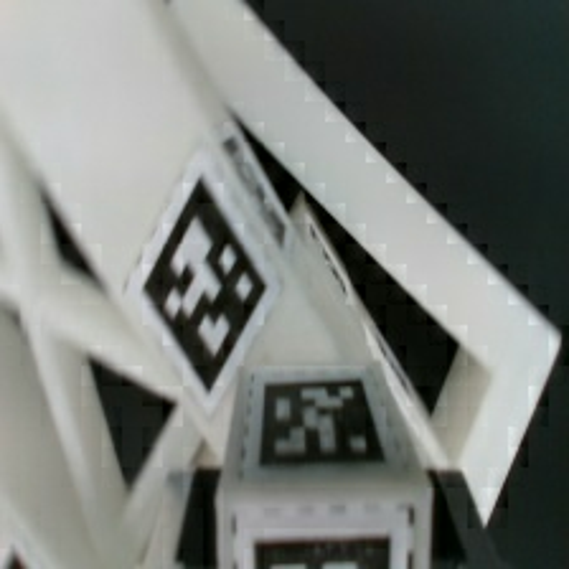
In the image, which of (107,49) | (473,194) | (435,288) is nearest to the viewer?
(107,49)

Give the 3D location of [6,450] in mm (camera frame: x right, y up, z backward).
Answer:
(-72, -25, -102)

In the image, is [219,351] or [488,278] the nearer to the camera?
[219,351]

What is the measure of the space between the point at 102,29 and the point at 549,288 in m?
0.188

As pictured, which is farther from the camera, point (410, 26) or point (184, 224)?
point (410, 26)

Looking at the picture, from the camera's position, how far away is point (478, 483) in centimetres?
16.5

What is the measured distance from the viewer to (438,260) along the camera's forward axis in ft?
0.506

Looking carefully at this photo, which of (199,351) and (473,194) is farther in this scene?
(473,194)

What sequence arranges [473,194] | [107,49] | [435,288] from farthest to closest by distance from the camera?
1. [473,194]
2. [435,288]
3. [107,49]

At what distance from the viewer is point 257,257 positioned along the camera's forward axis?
8.6cm

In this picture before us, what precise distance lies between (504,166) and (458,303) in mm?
47

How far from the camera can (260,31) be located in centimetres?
14.5

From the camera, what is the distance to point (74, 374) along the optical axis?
0.105m

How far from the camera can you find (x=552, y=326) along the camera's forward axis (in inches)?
7.27

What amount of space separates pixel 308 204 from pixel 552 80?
10.7 centimetres

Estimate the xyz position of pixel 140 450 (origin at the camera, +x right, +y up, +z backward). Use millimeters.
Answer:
(-74, -48, -201)

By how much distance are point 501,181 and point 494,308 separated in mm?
38

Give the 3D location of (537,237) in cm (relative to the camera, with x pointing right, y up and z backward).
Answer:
(11.1, 1.1, -17.9)

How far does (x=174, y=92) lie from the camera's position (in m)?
0.083

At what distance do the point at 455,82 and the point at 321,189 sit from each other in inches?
2.65

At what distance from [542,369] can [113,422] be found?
192mm

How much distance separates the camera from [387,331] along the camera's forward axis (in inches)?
7.37

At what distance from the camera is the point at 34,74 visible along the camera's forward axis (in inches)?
3.31
